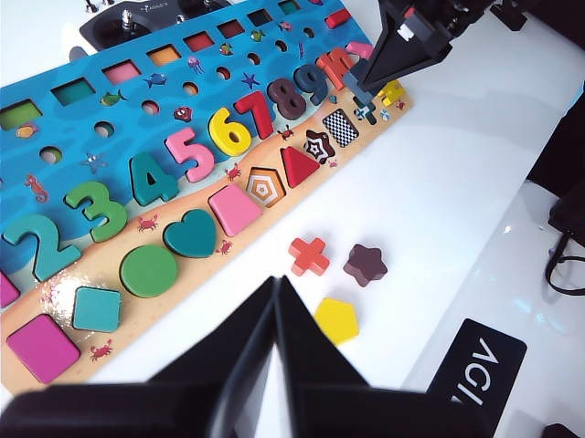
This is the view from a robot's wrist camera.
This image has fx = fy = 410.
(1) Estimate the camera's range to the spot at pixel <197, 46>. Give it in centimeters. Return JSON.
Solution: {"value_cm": 38.7}
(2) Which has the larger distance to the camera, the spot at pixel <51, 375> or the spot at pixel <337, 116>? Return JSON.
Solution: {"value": "spot at pixel <337, 116>"}
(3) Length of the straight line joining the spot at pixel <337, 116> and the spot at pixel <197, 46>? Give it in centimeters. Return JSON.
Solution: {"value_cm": 15.1}
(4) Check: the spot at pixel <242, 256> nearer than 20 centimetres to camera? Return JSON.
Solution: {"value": false}
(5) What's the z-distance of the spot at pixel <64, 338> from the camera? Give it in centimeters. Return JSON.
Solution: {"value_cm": 28.0}
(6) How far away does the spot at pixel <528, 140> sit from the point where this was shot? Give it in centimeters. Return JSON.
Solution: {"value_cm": 53.2}
